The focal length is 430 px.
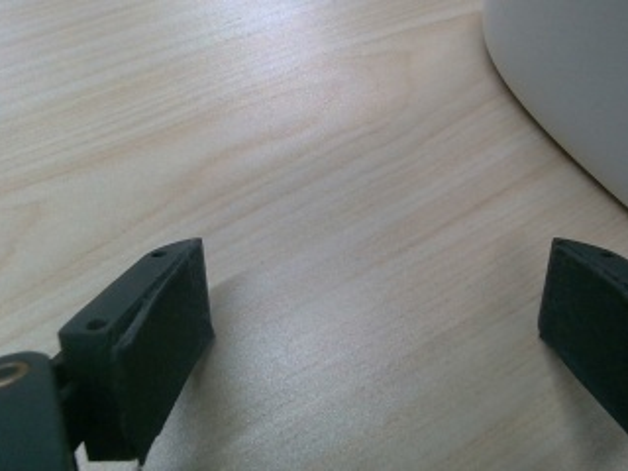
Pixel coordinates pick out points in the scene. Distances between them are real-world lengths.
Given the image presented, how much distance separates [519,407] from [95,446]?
8.9 cm

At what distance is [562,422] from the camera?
0.319 ft

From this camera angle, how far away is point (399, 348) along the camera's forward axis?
0.350 ft

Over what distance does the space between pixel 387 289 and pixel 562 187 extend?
6.5 centimetres

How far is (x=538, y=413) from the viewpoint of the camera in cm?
9.8

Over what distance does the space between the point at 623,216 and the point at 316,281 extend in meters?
0.094

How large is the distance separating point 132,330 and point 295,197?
0.072 metres

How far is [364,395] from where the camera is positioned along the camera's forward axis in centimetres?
10.2

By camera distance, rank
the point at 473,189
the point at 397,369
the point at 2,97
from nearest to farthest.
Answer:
1. the point at 397,369
2. the point at 473,189
3. the point at 2,97

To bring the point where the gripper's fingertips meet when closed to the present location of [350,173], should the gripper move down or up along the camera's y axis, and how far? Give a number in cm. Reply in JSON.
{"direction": "up", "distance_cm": 2.7}

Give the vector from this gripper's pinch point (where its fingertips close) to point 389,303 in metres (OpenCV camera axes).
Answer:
(0.006, 0.010, -0.001)

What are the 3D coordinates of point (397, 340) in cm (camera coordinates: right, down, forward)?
(2.1, 2.7, 10.8)

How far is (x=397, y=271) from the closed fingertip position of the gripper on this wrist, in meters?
0.010

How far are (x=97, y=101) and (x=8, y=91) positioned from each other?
1.25 inches

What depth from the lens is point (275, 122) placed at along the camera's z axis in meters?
0.141

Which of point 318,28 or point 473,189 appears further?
point 318,28

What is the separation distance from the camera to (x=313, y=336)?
109 millimetres

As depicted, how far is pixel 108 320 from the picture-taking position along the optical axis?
0.063 metres

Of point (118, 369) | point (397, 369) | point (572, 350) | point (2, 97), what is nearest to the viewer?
point (118, 369)

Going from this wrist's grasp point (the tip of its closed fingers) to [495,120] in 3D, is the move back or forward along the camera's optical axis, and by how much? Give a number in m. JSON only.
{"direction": "forward", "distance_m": 0.027}

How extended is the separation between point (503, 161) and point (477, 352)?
62 millimetres

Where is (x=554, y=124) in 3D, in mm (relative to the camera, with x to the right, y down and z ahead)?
(76, -35, 131)

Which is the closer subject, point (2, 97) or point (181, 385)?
point (181, 385)

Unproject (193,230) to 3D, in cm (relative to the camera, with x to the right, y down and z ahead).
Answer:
(-3.4, -0.1, 12.4)

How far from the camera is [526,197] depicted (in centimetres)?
12.7

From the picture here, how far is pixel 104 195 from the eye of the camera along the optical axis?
13.1cm
